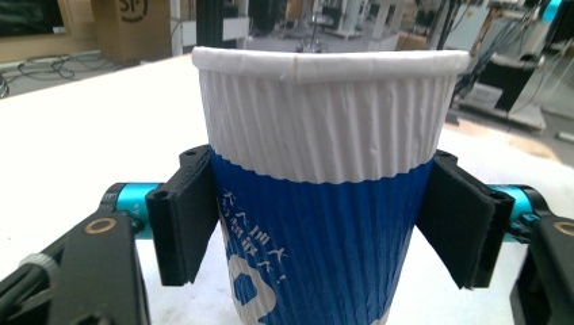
For this photo, is the spot at pixel (363, 232) or the spot at pixel (165, 42) closer to the camera?
1: the spot at pixel (363, 232)
2: the spot at pixel (165, 42)
Answer: 1
Estimate the camera's range to the spot at pixel (182, 234).
1: 147 millimeters
2: 289 millimeters
3: 74 millimeters
4: 38 millimeters
Answer: 3
is the spot at pixel (198, 123) further away than 120 millimeters from cam
1: No
2: Yes
Answer: 2
How far is the spot at pixel (79, 127) from where the picture was taken?
1: 444 millimeters
2: 802 millimeters
3: 246 millimeters
Answer: 3
How far is the spot at pixel (127, 99) from where the picture was taken?
1: 202 millimeters
2: 304 millimeters
3: 457 millimeters
Answer: 2
How far apart, point to point, are the spot at pixel (127, 99) and the spot at pixel (79, 127)?
1: 31 millimeters
2: 69 millimeters
Answer: 2
